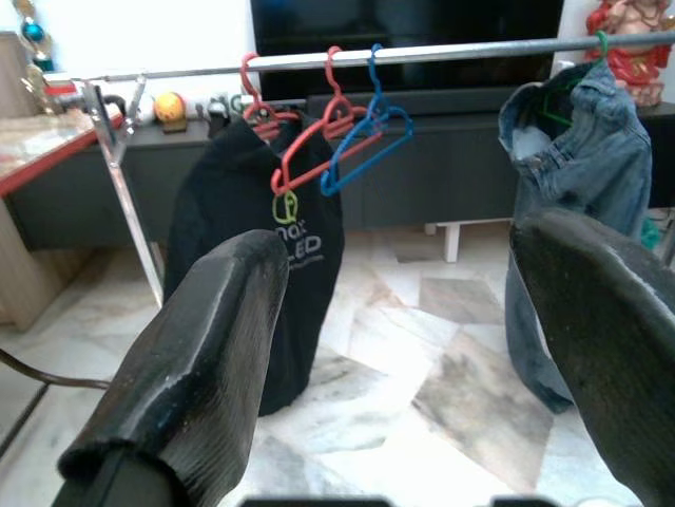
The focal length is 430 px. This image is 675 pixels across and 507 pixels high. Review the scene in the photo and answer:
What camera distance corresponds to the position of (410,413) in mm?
1032

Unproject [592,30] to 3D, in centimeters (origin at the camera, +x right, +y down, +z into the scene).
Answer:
(94.0, -75.3, 146.2)

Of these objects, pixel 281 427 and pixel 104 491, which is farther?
pixel 281 427

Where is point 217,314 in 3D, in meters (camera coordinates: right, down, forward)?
(-0.017, 0.011, 0.064)

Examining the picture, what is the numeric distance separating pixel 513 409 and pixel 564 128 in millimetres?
676

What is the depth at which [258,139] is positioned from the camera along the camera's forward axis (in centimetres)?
59.4

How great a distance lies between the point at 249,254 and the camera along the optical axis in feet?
0.259

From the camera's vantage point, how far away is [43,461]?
37.52 inches

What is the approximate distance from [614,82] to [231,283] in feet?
2.543

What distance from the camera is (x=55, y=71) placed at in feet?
4.961

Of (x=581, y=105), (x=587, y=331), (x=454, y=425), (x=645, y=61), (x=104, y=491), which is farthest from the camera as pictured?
(x=645, y=61)

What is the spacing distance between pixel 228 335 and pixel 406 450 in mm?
1015

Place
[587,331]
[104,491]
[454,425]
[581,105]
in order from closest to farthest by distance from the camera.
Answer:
[104,491]
[587,331]
[581,105]
[454,425]

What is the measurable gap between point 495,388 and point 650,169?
0.678 meters

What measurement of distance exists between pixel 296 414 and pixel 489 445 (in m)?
0.465

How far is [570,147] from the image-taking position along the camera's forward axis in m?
0.691

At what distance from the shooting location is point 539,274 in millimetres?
88

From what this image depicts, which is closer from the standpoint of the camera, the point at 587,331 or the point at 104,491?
the point at 104,491

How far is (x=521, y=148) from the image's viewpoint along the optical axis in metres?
0.800

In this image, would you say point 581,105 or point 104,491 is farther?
point 581,105

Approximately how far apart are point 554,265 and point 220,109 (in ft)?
5.225

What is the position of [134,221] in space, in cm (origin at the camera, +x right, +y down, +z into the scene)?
(-37.5, -4.2, 80.8)

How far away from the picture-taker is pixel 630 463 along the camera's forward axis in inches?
2.60
